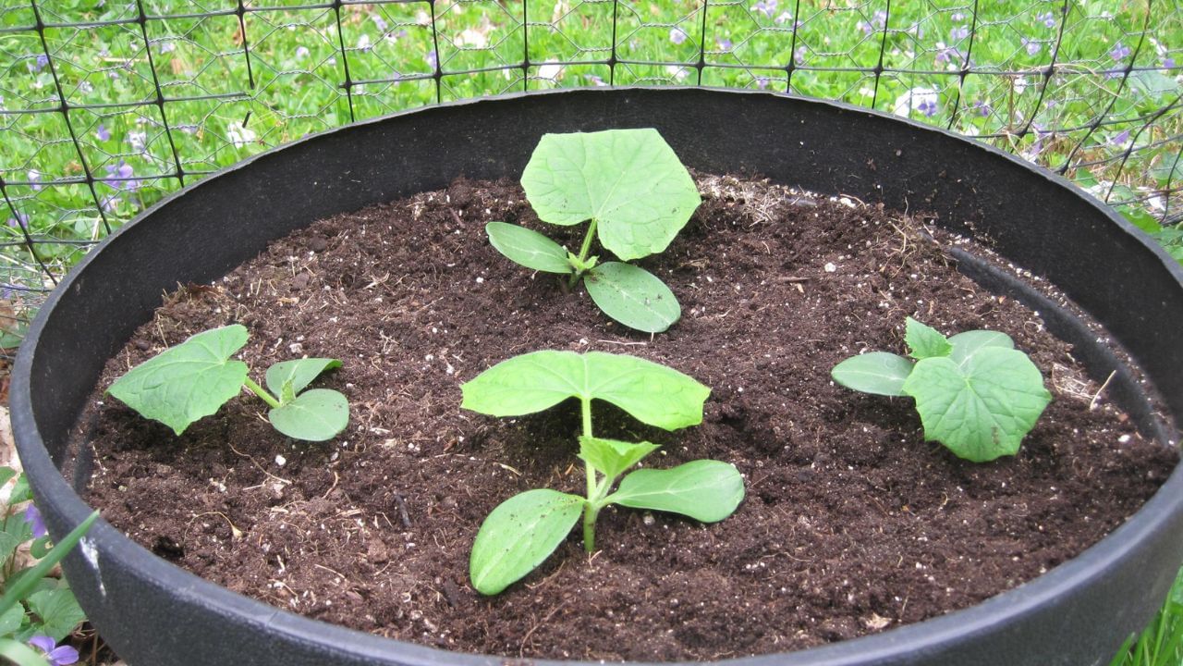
- Along whichever side is longest, how long is the green leaf @ (588, 383)? Report lengths in millimeters.
= 78
- Give me the longest visible dimension of the small seedling @ (600, 458). Report lengths in millimeters.
= 89
- I'm curious how long the cotyledon leaf @ (684, 489) is. Report lengths in millimeters.
= 43
- How far is the small seedling @ (600, 458) from where the picture was taken? Report lengths in millimeters.
= 485
